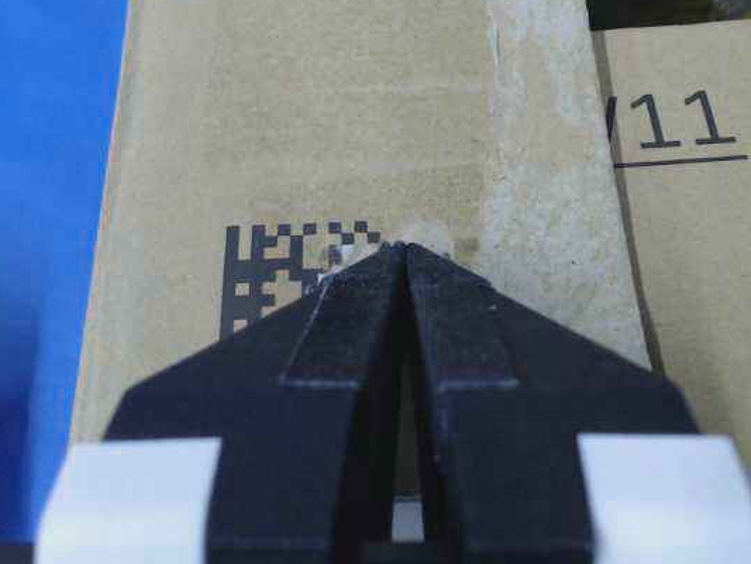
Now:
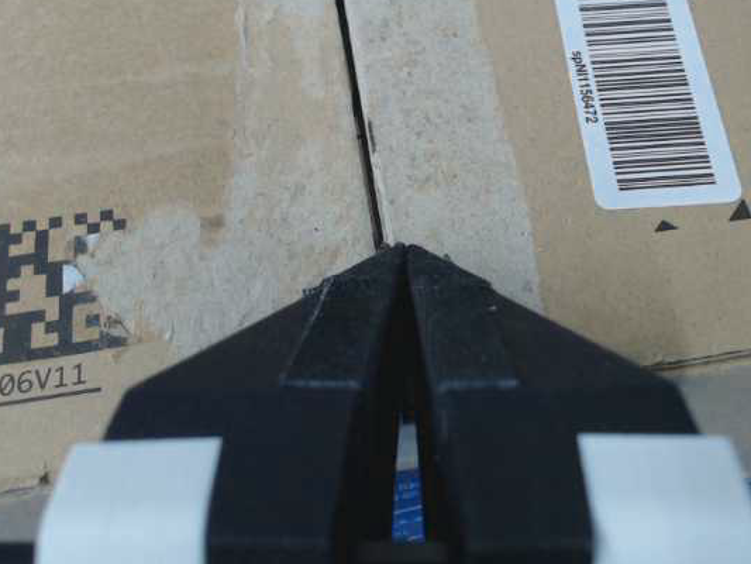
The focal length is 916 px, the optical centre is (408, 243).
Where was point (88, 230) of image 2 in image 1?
[342, 240]
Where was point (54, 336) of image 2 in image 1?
hidden
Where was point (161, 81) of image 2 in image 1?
[413, 93]
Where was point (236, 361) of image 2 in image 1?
on the gripper
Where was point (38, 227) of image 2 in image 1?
[293, 232]
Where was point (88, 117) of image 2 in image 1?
[340, 124]
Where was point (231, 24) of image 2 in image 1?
[483, 40]
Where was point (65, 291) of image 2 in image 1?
hidden
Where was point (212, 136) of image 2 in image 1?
[465, 154]
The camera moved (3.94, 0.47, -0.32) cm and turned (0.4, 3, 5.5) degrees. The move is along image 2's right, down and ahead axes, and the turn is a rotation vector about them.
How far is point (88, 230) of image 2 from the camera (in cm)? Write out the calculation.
Same point in image 1: (342, 240)
Lens distortion: small
Corrected for the turn = (342, 240) rotated by (-0.4, -3, -5.5) degrees = (294, 255)
Shift in x = 294 − 88 = 206 px
Pixels from centre = 294 − 408 = -114 px
Depth = (focal length × move right − pixels from centre × move ahead) / shift = (916 × 3.94 − (-114) × (-0.32)) / 206 = (3609.04 − 36.48) / 206 = 3572.56 / 206 = 17.3 cm
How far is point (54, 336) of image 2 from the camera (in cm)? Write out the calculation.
Same point in image 1: hidden, so can't triangulate
Estimated depth ≈ 16.3 cm
